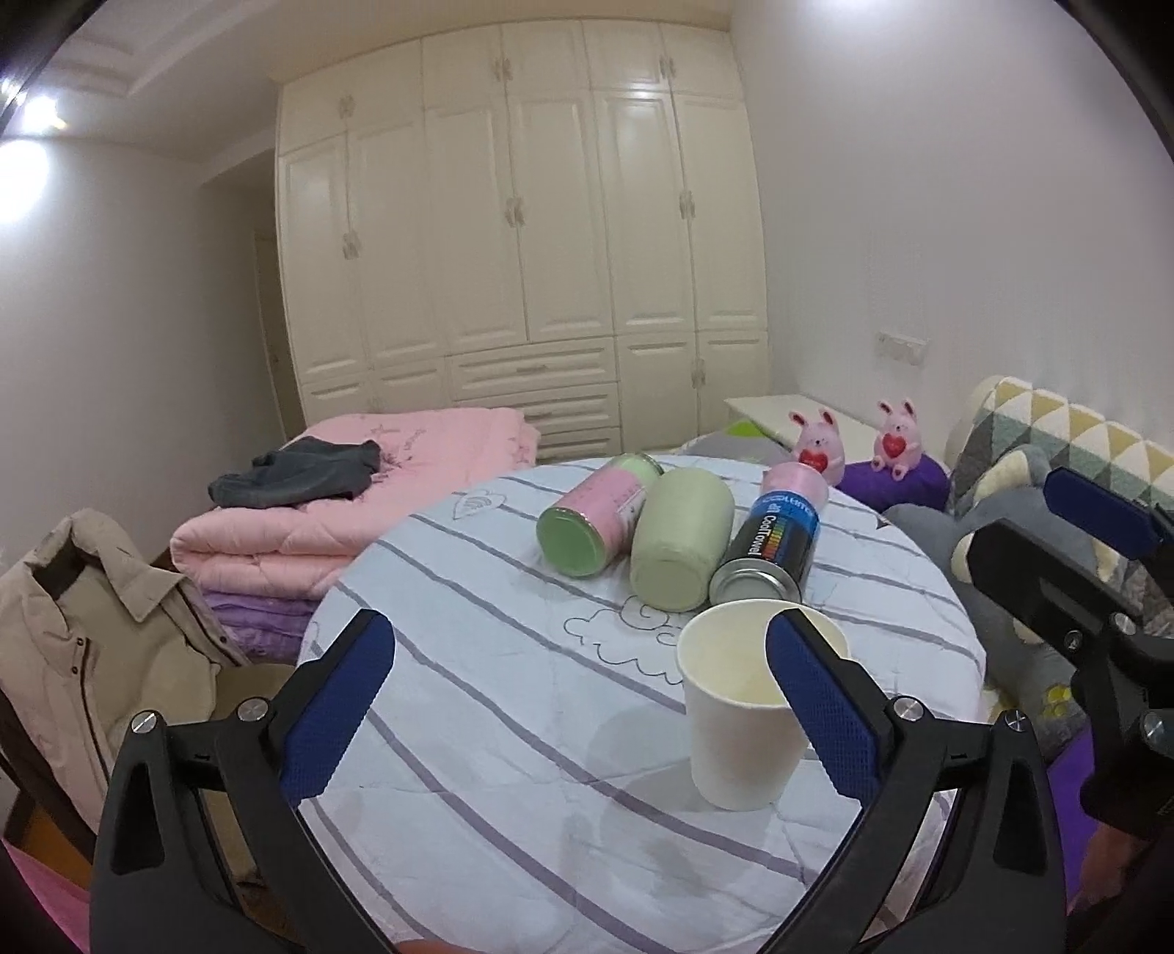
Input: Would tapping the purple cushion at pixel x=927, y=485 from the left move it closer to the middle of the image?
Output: No.
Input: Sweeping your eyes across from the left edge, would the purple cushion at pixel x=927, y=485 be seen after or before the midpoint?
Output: After.
